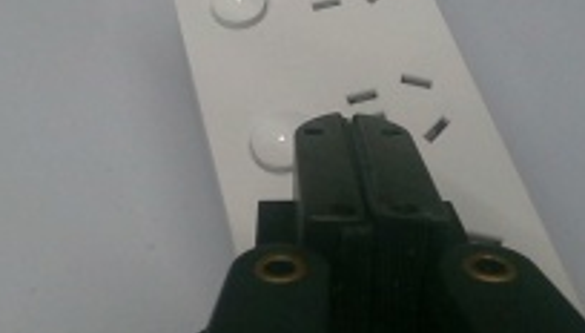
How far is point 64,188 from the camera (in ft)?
0.578

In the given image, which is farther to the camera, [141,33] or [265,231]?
[141,33]

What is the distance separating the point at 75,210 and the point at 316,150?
10.2 cm

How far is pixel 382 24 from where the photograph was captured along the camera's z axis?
160 millimetres

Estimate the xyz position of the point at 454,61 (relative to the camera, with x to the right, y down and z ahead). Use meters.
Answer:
(0.041, -0.026, 0.156)

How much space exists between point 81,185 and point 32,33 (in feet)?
0.188

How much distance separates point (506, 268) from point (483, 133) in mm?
82

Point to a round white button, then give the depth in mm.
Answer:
(273, 142), 145 mm

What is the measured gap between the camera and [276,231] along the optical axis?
8.8cm

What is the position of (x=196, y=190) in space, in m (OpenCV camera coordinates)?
(-0.027, 0.007, 0.176)

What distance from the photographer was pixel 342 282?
0.077 meters

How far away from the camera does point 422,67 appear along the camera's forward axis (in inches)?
6.10

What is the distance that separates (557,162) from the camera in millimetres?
180

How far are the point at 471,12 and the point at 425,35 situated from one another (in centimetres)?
5.1

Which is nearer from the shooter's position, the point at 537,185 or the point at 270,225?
the point at 270,225

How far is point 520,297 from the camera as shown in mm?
67

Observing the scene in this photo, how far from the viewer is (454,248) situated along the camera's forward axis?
0.247 ft

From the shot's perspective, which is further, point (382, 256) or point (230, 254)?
point (230, 254)
